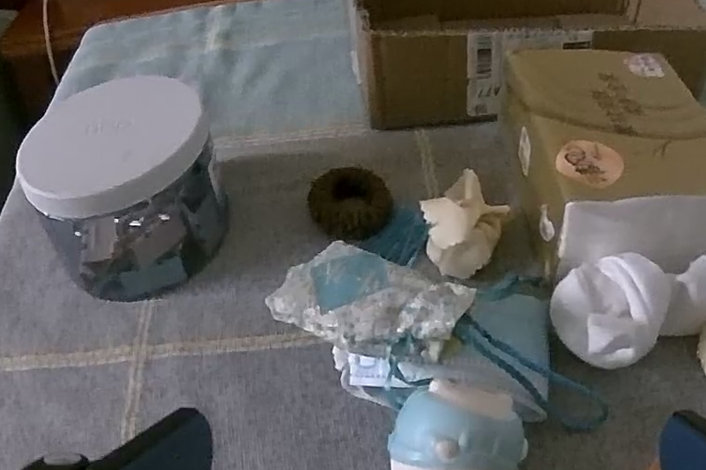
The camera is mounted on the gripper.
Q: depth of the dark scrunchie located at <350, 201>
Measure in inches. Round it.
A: Roughly 14 in.
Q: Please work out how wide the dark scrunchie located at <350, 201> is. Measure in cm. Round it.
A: It measures about 4 cm.
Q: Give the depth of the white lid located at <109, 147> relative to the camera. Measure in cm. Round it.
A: It's about 29 cm away.
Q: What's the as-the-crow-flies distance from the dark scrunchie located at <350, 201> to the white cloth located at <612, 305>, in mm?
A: approx 154 mm
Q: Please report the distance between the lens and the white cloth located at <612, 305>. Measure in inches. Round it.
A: 11 in from the camera.
